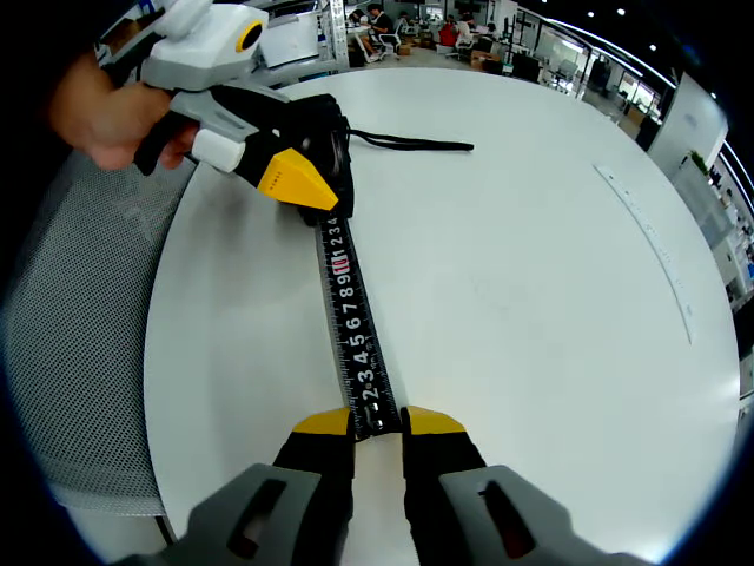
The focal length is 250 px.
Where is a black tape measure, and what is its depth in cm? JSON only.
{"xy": [365, 382], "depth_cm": 11.7}
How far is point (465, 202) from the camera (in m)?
0.189
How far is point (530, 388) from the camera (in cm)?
12.4
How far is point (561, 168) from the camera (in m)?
0.221
